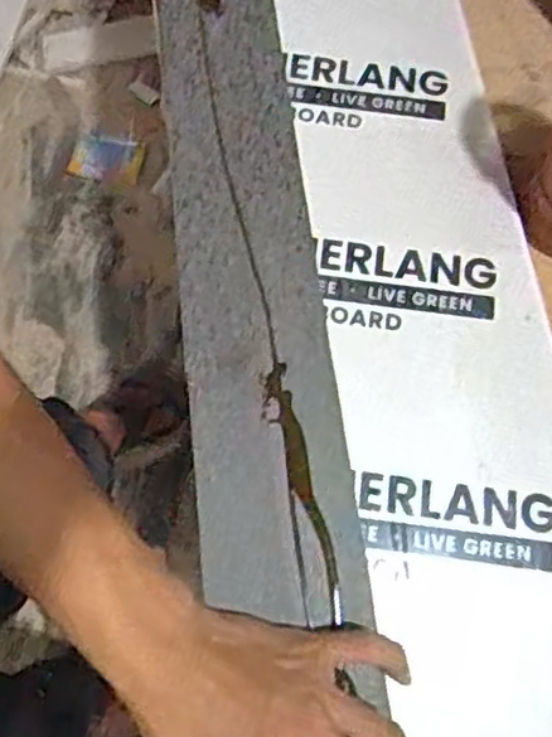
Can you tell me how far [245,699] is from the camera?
0.402m

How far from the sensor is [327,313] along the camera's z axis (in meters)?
0.497

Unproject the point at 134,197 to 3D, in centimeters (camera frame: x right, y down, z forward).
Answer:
(-25.4, -30.7, 137.5)

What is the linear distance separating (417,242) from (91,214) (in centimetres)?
98.9

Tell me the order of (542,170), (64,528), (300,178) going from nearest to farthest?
(64,528) < (542,170) < (300,178)

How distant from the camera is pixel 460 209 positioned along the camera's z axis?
0.513 meters

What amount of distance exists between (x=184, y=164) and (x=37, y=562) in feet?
0.844

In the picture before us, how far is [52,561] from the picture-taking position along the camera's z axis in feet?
1.282

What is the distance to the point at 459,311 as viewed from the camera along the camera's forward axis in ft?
1.642

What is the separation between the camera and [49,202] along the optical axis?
140.1 centimetres

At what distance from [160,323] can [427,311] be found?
87.0cm

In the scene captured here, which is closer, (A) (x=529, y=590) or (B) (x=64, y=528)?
(B) (x=64, y=528)

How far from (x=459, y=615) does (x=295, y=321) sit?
187 millimetres

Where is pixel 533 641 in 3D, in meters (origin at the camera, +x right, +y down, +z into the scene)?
(0.140, 0.144, 0.462)

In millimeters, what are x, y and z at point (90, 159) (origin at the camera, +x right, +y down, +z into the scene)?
(-344, -385, 1408)

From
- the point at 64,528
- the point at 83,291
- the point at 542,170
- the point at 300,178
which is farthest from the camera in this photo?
the point at 83,291

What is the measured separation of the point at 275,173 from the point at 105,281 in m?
0.874

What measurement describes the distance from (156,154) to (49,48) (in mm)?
333

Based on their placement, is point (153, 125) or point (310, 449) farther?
point (153, 125)

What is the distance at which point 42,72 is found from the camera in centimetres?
144.2

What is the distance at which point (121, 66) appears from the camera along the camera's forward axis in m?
1.421

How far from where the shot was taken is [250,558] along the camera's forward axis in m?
0.465
